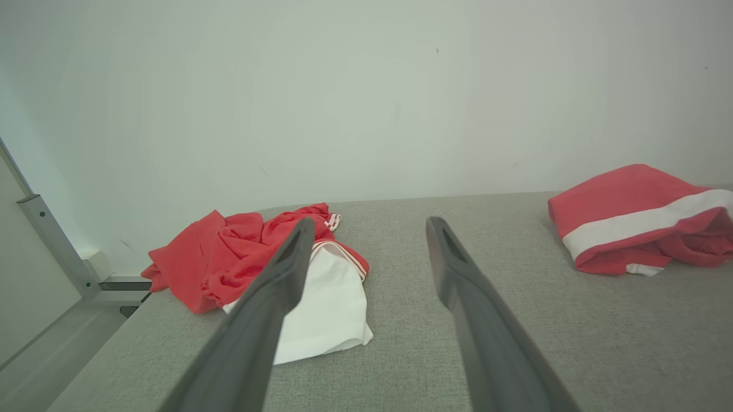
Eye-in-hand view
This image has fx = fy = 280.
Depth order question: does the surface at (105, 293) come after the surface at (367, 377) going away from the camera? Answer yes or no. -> yes
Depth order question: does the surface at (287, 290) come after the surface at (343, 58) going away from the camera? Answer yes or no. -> no
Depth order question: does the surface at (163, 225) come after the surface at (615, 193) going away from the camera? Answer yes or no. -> yes
